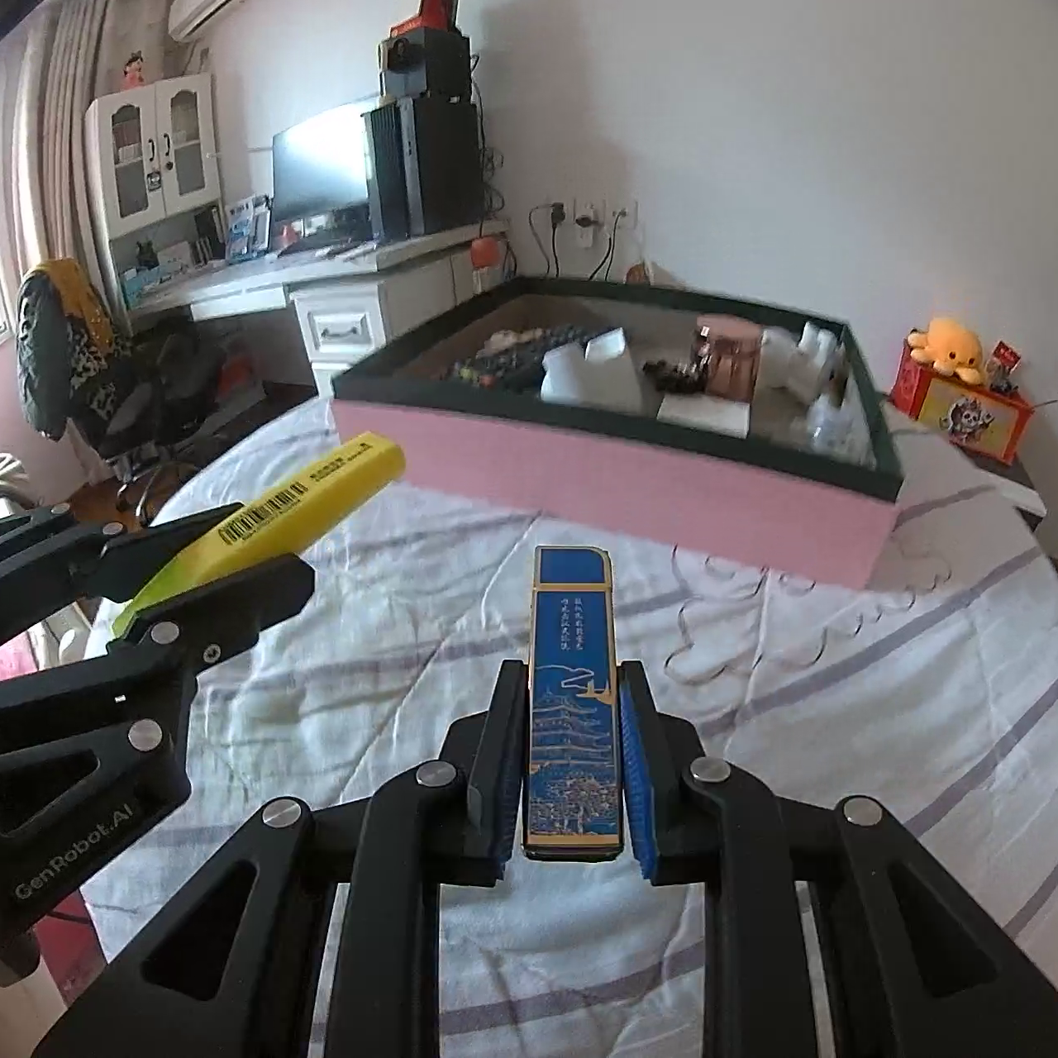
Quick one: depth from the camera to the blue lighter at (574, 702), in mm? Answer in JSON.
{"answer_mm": 104}
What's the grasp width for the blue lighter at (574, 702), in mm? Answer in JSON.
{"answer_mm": 18}
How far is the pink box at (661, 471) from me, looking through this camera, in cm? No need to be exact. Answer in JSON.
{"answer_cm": 20}
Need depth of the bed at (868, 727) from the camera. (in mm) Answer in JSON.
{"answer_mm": 147}
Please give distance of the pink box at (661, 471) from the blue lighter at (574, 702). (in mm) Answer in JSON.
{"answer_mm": 122}
